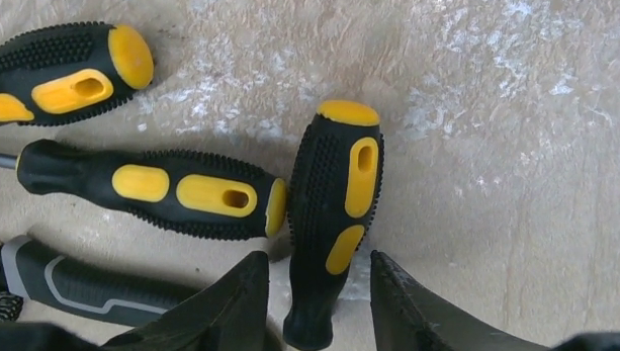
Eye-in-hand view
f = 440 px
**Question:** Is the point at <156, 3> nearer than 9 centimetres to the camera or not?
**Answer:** no

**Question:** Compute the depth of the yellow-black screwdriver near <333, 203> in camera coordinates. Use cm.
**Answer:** I'd estimate 12.1 centimetres.

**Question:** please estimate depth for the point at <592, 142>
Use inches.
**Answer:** Estimated at 5.2 inches.

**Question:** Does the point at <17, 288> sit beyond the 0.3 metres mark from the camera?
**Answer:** no

